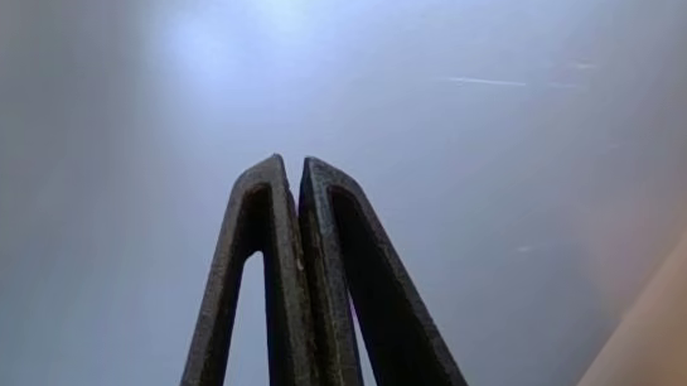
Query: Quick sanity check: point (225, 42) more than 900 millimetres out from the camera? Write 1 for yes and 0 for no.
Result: 0
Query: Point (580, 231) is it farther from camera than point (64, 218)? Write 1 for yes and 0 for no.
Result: 1
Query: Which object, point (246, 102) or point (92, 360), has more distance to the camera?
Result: Point (92, 360)
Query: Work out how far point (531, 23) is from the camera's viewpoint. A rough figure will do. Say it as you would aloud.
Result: Five hundred eleven millimetres
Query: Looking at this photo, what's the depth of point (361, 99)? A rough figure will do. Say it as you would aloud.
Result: Five hundred twenty-four millimetres
